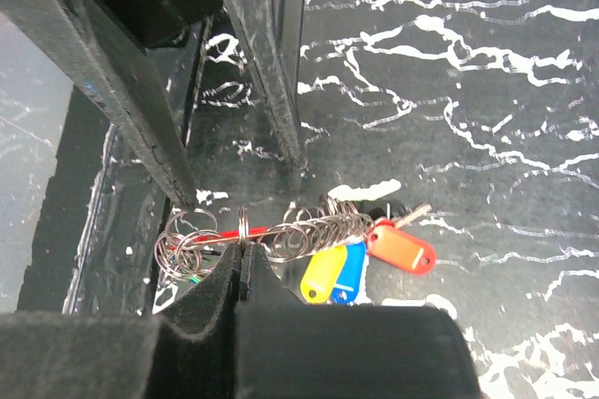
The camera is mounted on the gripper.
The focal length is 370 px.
* **the orange tag located at (397, 247) length (cm):** 5
* **the orange tag located at (397, 247) - width (cm):** 2
* **the orange tag located at (397, 247) range from camera (cm):** 24
